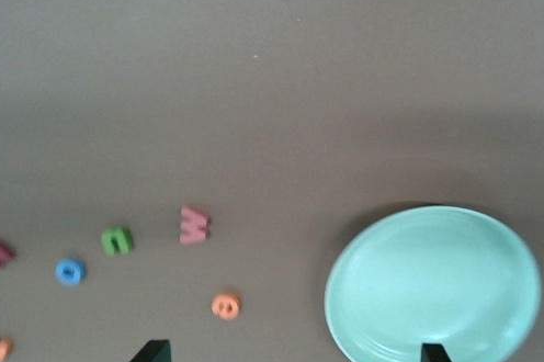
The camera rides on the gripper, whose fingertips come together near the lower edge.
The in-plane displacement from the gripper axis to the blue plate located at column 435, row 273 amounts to 12 cm right and 4 cm down.
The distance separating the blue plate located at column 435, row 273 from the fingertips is 27 cm.
